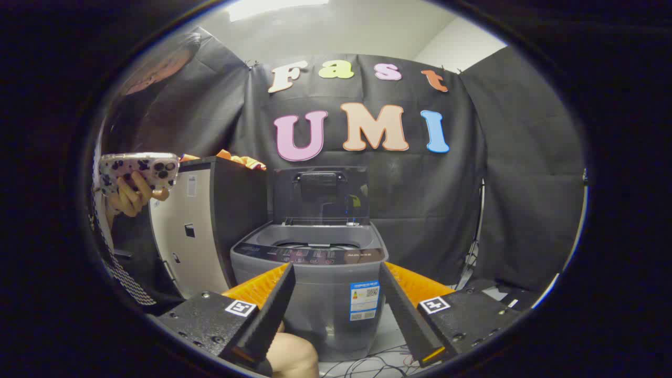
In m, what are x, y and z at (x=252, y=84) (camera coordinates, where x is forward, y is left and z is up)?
(0.862, 0.648, 0.931)

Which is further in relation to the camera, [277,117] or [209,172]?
[277,117]

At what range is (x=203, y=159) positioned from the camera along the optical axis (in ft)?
0.968

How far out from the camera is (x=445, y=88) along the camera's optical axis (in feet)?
2.637

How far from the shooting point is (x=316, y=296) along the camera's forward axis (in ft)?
0.954

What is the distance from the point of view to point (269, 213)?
637 mm

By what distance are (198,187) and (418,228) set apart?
94.1cm

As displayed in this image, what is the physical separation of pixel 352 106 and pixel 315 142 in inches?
12.09

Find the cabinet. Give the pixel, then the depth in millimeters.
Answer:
[210, 220], 301 millimeters

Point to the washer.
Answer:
(315, 262)

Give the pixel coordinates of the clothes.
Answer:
(242, 160)

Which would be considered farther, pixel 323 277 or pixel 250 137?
pixel 250 137

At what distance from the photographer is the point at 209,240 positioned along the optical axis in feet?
0.985

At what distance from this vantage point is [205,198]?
0.979ft

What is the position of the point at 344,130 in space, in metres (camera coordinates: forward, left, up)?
(0.819, -0.014, 0.382)

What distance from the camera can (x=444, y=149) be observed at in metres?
0.812

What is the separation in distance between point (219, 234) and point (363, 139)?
2.497ft

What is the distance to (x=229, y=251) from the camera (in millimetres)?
340

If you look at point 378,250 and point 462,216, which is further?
point 462,216

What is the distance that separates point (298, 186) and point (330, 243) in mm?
253
